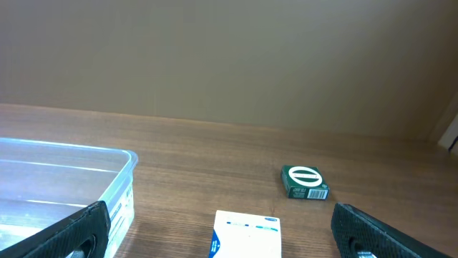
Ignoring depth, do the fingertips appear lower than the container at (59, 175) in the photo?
yes
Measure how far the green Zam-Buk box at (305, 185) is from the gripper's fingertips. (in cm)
approximately 31.4 centimeters
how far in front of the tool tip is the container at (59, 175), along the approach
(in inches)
approximately 6.4 inches
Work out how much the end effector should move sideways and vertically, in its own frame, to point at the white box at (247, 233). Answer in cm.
right 2.2 centimeters, down 14.6 centimeters
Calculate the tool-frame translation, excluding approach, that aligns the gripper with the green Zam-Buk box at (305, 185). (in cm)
right 12.6 centimeters, down 17.0 centimeters
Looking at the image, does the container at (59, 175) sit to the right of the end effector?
no
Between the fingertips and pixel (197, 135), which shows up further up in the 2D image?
pixel (197, 135)
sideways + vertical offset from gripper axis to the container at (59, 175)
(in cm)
left 21.0 centimeters, down 10.3 centimeters
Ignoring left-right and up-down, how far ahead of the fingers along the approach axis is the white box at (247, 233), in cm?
approximately 11.7 centimeters
